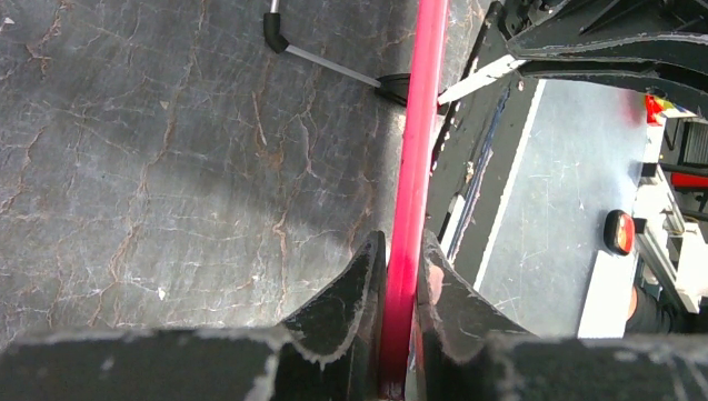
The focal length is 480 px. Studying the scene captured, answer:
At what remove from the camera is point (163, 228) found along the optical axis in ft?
0.924

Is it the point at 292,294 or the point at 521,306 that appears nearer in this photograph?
the point at 292,294

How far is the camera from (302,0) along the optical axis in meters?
0.330

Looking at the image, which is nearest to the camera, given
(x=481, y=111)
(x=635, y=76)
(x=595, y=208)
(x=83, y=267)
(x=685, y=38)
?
(x=685, y=38)

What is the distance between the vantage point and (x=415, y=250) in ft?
0.343

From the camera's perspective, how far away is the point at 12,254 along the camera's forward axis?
9.39 inches

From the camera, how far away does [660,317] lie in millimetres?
985

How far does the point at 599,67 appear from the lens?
243 mm

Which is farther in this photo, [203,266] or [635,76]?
[203,266]

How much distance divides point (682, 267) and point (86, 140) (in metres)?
1.080

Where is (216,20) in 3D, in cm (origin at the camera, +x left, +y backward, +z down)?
(8.2, -29.3, -10.8)

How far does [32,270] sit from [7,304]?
0.057 ft

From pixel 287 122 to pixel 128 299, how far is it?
14.2cm

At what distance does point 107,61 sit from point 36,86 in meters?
0.034

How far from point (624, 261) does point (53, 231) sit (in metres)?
0.795

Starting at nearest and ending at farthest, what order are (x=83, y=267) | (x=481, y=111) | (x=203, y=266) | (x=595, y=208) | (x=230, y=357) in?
(x=230, y=357) < (x=83, y=267) < (x=203, y=266) < (x=481, y=111) < (x=595, y=208)

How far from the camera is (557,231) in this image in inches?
23.66

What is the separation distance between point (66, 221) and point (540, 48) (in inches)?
10.20

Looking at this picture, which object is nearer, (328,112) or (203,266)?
(203,266)

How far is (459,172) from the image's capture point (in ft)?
1.507

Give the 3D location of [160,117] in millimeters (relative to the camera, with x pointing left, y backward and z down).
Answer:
(106, -276, -46)

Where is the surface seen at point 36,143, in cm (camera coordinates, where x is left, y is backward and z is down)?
(14.9, -24.1, -2.7)

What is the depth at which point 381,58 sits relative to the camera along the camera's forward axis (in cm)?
38.2
